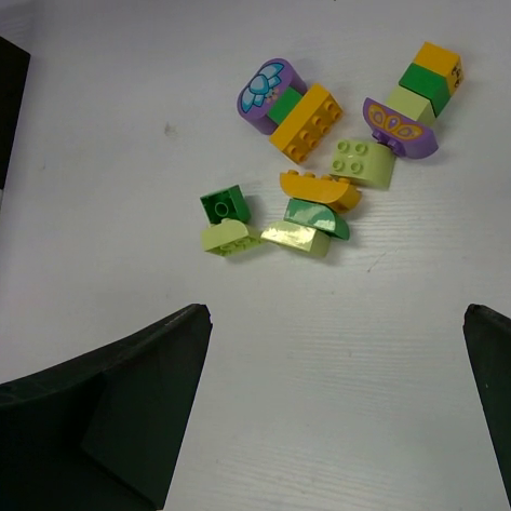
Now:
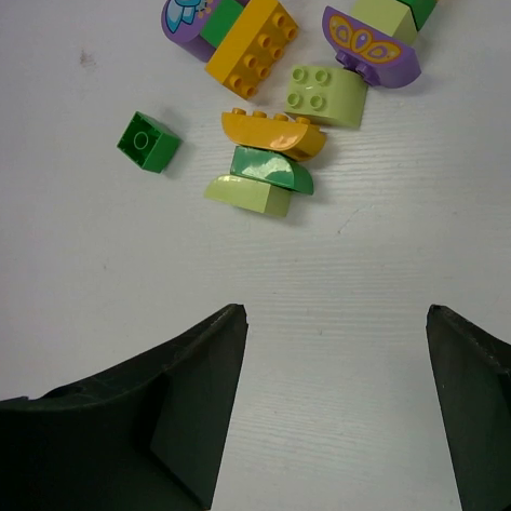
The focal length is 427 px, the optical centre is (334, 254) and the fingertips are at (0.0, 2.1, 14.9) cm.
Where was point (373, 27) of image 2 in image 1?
[401, 113]
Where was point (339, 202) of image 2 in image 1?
[370, 246]
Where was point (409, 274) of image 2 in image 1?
[428, 307]
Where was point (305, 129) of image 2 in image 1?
[346, 187]
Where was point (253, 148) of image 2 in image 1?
[303, 200]
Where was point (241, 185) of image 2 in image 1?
[291, 229]
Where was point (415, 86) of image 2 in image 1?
[433, 158]
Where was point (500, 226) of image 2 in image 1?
[502, 268]
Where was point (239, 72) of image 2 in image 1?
[295, 143]
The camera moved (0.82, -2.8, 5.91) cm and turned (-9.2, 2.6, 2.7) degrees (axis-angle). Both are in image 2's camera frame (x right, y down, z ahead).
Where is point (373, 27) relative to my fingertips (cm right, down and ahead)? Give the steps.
Same point in image 1: (401, 113)
Lens distortion: small
Without the rotation = (401, 113) rotated by (9.2, -2.6, -2.7) degrees = (376, 30)
Shift in x = 376 - 373 = 3 px, too small to triangulate
Estimated depth ~ 24.3 cm
Right of the camera = (x - centre x) * depth / focal length = (373 - 334) * 24.3 / 427 = 2.2 cm
Down from the camera = (y - centre y) * depth / focal length = (27 - 254) * 24.3 / 427 = -12.9 cm
Offset = (right, down, depth) - fingertips = (2.2, -12.9, 24.3) - (0.0, 2.1, 14.9) = (2.2, -15.0, 9.4) cm
Between the fingers? no
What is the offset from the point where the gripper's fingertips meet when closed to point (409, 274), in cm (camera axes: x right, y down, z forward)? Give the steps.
Same point in image 1: (428, 307)
Lens distortion: small
Without the rotation = (428, 307) rotated by (9.2, -2.6, -2.7) degrees = (408, 234)
Shift in y = 234 - 274 = -40 px
Pixels from centre = 234 - 254 = -20 px
Depth = (focal length * move down - pixels from centre * move ahead) / shift = (427 * (-2.8) - (-20) * 5.91) / (-40) = (-1195.6 - (-118.2)) / (-40) = -1077.4 / (-40) = 26.9 cm
Right of the camera = (x - centre x) * depth / focal length = (409 - 334) * 26.9 / 427 = 4.7 cm
Down from the camera = (y - centre y) * depth / focal length = (274 - 254) * 26.9 / 427 = 1.3 cm
Offset = (right, down, depth) - fingertips = (4.7, 1.3, 26.9) - (0.0, 2.1, 14.9) = (4.7, -0.8, 12.0) cm
Between the fingers? no
